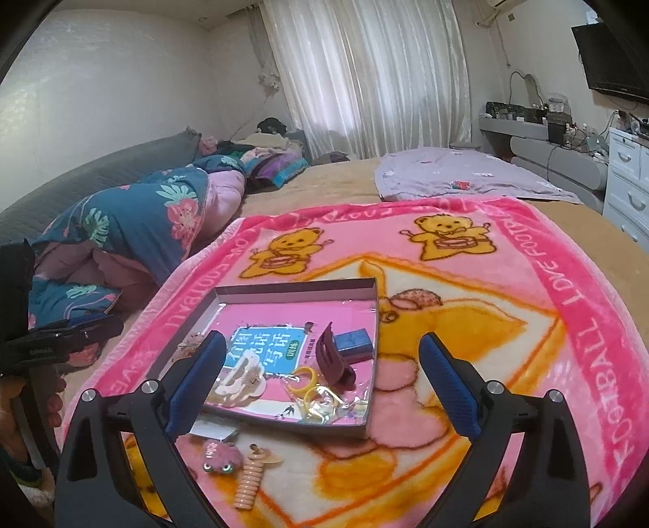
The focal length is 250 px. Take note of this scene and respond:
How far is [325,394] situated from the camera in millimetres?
242

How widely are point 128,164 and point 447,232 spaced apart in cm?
180.9

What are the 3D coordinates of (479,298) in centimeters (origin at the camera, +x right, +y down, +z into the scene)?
(23.5, 4.7, 31.7)

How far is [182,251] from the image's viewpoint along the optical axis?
58.6 cm

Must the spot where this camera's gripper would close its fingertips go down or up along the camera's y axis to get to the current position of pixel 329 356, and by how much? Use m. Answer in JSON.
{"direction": "down", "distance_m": 0.066}

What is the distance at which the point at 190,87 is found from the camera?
5.951 ft

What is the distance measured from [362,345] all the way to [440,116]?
2768mm

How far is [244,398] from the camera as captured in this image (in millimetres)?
251

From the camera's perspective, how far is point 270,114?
2.396m

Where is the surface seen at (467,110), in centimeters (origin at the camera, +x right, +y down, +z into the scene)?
(159.0, -170.7, 197.4)

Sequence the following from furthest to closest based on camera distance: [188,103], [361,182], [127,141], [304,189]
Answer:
1. [188,103]
2. [127,141]
3. [304,189]
4. [361,182]

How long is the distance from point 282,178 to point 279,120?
1655 mm

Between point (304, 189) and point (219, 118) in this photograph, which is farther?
point (219, 118)

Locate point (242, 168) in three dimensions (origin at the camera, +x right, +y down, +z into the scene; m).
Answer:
(-0.416, -0.517, 1.194)

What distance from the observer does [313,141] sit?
2.490 m

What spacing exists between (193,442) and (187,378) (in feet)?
0.768

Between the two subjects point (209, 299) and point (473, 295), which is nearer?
point (473, 295)

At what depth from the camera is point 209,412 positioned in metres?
0.234

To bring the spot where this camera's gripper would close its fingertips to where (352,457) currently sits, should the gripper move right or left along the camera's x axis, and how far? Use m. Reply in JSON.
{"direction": "right", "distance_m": 0.028}

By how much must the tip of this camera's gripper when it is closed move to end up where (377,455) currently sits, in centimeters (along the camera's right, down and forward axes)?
(5.1, 14.1, 5.1)

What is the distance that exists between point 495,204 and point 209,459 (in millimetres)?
796

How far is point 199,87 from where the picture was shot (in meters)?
1.936

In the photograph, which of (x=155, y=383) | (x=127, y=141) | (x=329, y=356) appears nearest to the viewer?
(x=155, y=383)

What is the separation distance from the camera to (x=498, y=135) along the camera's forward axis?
6.068 feet

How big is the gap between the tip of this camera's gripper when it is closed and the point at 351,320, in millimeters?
228

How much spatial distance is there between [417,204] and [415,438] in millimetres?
586

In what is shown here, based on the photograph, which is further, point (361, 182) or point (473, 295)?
point (361, 182)
